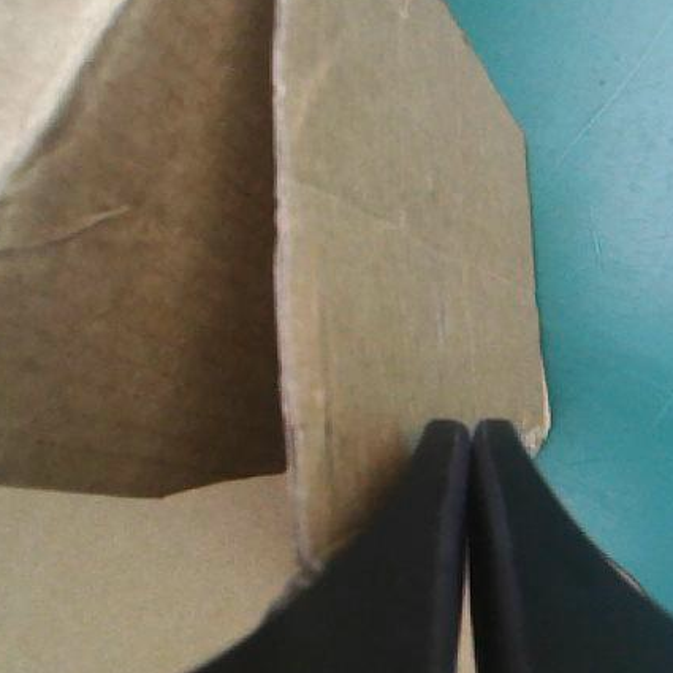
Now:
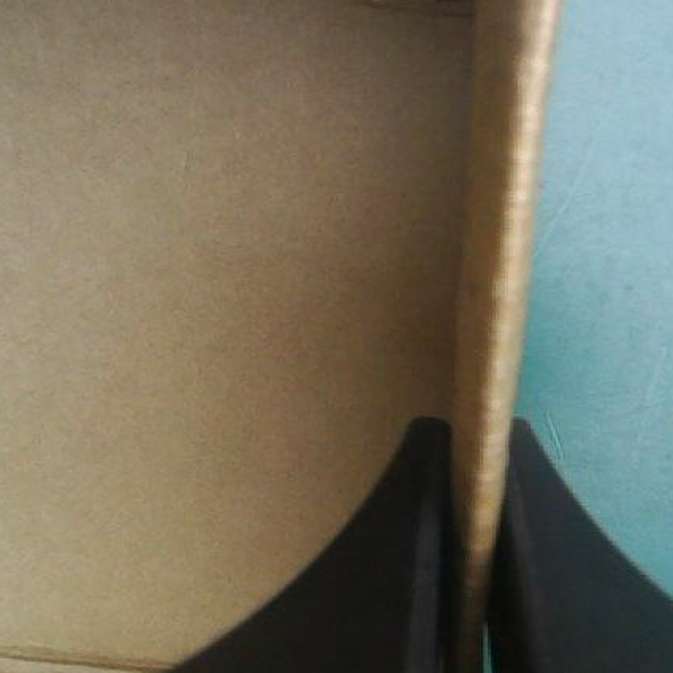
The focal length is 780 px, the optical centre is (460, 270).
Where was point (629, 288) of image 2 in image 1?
out of view
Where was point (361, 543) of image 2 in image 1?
on the gripper
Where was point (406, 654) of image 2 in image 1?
on the gripper
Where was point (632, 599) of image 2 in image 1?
on the gripper
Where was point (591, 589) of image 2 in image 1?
on the gripper
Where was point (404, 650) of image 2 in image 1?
on the gripper
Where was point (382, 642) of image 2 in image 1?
on the gripper
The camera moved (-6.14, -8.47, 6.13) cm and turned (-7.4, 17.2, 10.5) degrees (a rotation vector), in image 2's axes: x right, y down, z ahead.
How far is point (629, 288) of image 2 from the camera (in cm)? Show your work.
Same point in image 1: out of view, so can't triangulate
Estimated depth ≈ 19.3 cm
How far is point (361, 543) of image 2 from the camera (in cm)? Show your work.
Same point in image 1: it moves with the camera, so can't triangulate
Estimated depth ≈ 8.3 cm
